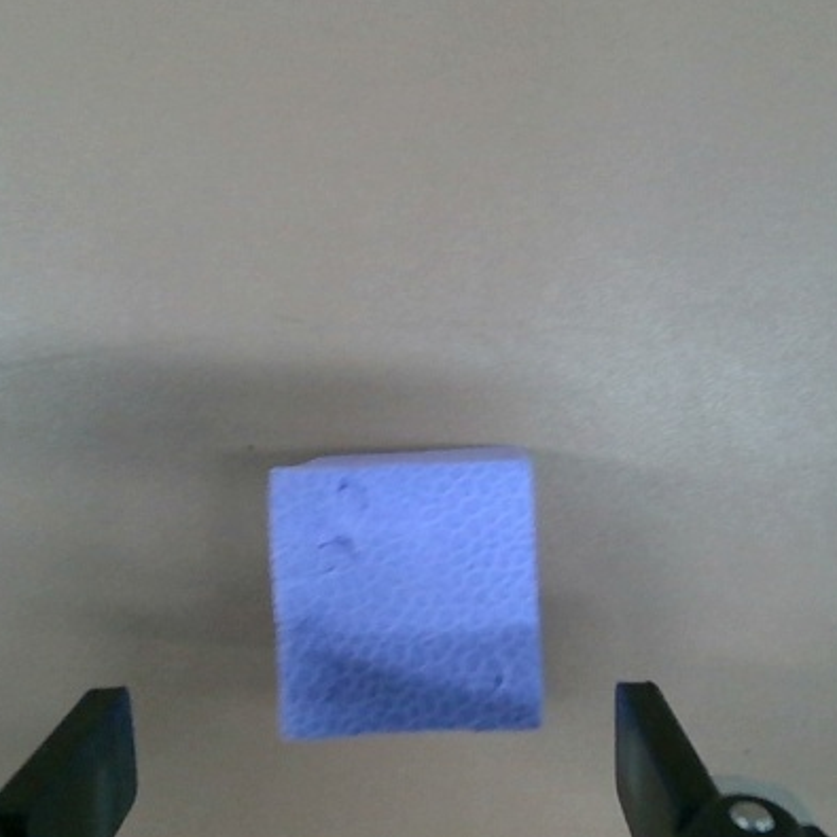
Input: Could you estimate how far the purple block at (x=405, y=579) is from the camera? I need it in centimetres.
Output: ~18.1 cm
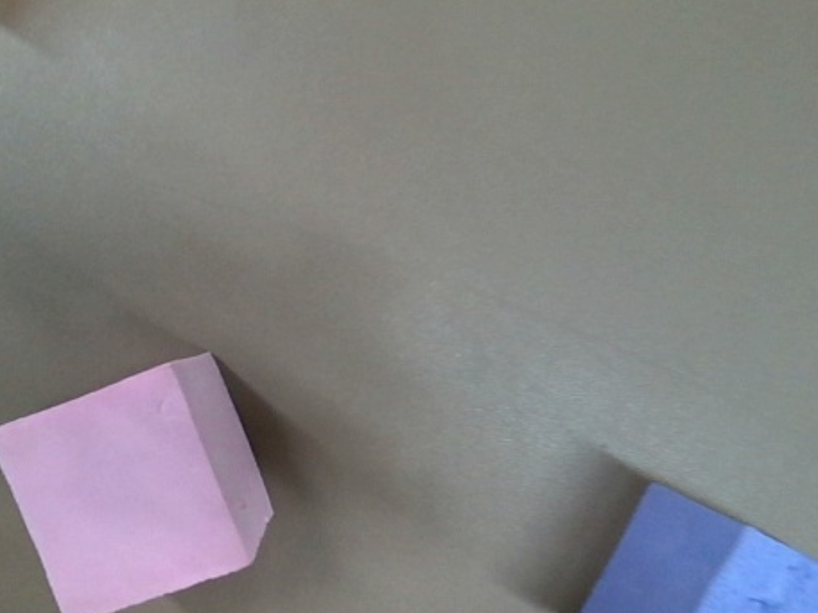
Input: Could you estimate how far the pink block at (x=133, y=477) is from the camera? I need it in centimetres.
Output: ~19.7 cm
